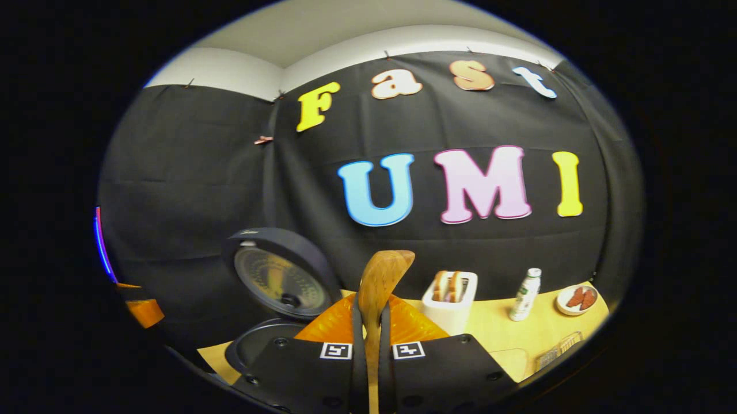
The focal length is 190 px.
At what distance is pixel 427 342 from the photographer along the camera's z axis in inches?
2.37

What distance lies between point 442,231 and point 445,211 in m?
0.086

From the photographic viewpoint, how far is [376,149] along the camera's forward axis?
2.466 feet

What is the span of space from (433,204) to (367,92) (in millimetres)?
697

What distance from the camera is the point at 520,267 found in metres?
0.528

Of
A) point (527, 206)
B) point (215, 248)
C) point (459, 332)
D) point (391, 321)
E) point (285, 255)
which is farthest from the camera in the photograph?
point (215, 248)

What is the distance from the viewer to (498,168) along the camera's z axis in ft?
1.862

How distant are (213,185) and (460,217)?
4.092 ft

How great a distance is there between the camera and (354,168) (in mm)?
755

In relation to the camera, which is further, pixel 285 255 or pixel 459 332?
pixel 459 332

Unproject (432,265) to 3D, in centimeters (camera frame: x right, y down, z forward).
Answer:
(25.5, 24.9, 68.3)

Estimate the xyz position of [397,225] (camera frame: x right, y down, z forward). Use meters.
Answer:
(0.114, 0.062, 0.734)

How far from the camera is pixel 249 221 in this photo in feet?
2.612

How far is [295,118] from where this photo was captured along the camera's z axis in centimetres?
83.4

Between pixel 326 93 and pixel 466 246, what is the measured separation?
1085 millimetres

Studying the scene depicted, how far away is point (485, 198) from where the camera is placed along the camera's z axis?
598mm

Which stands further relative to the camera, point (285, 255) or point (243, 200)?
point (243, 200)

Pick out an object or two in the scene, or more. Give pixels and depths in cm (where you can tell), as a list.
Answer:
- small white bottle [525, 294]
- holder [452, 302]: 36.5 cm
- spoon [380, 276]: 10.7 cm
- clear container [555, 348]
